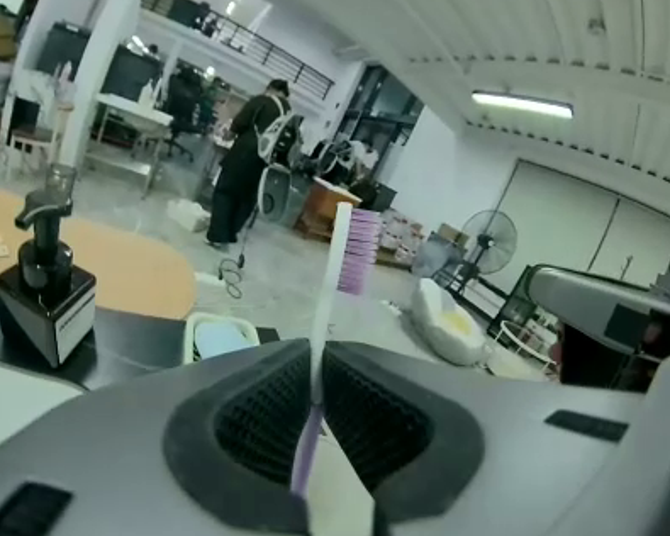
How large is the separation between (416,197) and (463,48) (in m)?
3.015

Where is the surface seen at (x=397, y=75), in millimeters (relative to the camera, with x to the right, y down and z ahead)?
(949, -2650, 2920)

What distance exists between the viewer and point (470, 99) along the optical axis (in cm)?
310.1

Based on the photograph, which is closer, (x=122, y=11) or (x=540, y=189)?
(x=122, y=11)

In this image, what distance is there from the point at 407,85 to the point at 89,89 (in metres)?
3.942

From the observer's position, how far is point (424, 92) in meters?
3.254

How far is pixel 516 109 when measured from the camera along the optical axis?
2709 millimetres

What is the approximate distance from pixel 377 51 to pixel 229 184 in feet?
8.675

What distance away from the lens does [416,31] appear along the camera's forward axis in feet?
6.811

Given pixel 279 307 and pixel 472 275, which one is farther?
pixel 472 275

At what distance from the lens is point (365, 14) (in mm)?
2091

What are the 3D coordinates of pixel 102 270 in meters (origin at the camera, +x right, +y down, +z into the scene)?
(-0.757, 0.044, 0.662)

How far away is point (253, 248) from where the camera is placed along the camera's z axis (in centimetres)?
233.4

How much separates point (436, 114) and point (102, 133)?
15.310 ft

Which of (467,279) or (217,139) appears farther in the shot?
(467,279)

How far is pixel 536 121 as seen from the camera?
2692mm

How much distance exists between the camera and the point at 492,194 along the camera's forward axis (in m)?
3.869

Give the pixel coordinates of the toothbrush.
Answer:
[350, 253]
